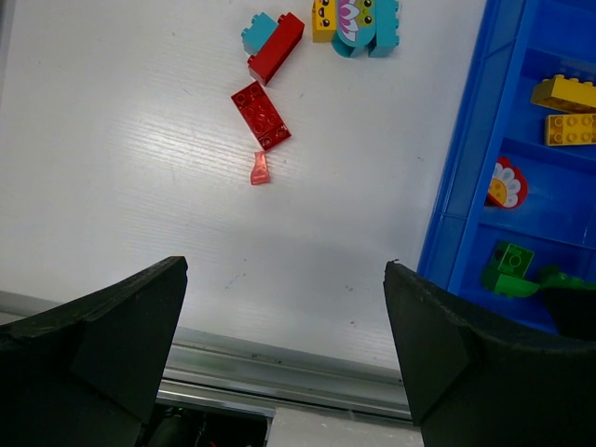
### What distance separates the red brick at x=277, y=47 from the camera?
Maybe 34.1 centimeters.

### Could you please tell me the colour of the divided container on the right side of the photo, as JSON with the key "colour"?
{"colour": "blue"}

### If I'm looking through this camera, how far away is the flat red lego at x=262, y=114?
Its depth is about 35.8 centimeters.

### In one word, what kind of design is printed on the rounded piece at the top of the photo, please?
Flower

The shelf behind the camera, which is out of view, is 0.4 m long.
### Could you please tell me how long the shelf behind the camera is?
It is 0.4 m long.

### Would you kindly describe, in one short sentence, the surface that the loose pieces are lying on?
They are lying on a smooth, pale surface with a few scuffs and marks.

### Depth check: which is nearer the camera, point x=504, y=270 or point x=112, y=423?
Pretty sure it's point x=112, y=423.

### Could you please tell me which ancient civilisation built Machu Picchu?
Machu Picchu was built by the Inca civilisation.

